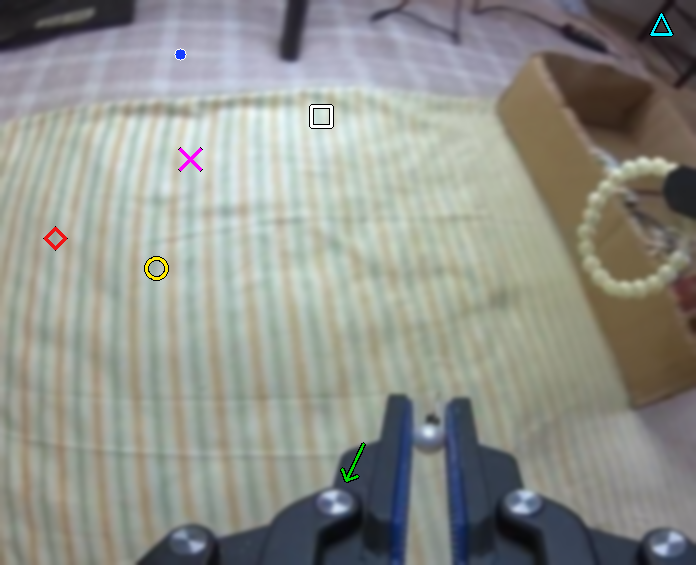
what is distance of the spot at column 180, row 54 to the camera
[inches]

11.5 in

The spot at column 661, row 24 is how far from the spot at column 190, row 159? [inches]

92.7 in

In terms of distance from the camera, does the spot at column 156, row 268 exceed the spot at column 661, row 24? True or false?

false

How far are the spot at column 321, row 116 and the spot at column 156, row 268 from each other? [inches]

5.7 in

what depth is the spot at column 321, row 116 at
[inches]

11.4 in

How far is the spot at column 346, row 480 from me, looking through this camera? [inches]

3.3 in

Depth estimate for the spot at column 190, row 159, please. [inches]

9.8 in

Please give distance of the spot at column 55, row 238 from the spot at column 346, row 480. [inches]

8.0 in

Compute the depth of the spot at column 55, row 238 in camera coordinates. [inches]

8.1 in

